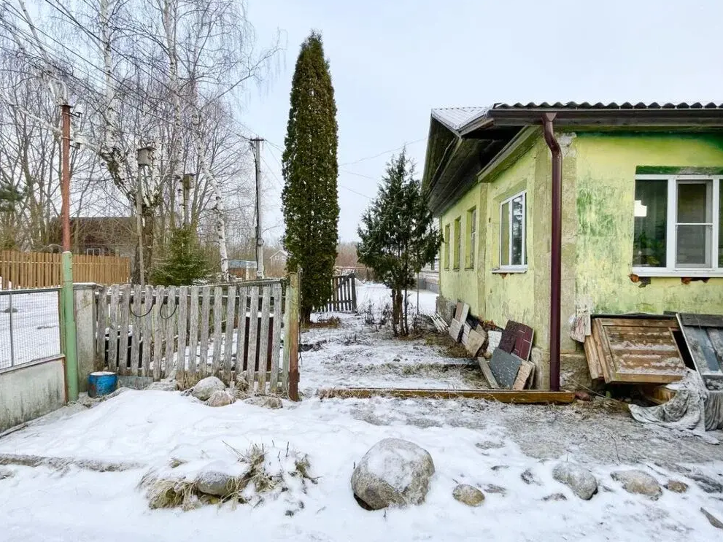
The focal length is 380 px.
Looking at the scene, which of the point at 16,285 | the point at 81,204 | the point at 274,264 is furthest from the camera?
the point at 274,264

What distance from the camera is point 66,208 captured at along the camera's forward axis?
4.31 meters

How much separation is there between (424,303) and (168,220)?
1260 cm

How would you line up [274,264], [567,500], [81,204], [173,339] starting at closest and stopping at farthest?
[567,500]
[173,339]
[81,204]
[274,264]

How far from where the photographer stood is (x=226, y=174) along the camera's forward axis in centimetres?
2094

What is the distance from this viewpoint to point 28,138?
16832 millimetres

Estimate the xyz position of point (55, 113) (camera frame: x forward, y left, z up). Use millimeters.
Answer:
(14097, 11239, 5790)

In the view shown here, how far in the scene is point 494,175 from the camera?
22.6ft

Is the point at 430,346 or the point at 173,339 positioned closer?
the point at 173,339

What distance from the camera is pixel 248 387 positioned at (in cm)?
426

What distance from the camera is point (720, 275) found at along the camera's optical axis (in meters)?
4.60

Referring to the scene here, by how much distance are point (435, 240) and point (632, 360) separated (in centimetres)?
511

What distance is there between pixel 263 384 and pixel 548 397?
3.24 meters

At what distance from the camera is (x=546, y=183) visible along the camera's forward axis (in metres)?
4.76

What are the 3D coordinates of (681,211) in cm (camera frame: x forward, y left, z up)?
(483, -398, 74)

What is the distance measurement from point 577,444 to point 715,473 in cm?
89

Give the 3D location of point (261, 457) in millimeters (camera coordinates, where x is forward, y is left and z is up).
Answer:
(2724, 712, -1331)

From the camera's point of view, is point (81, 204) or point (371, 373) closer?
point (371, 373)

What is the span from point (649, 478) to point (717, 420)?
1732 millimetres

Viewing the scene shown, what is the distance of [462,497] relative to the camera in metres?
2.50

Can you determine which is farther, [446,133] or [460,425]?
[446,133]

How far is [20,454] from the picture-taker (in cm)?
301

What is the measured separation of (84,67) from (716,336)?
456 inches
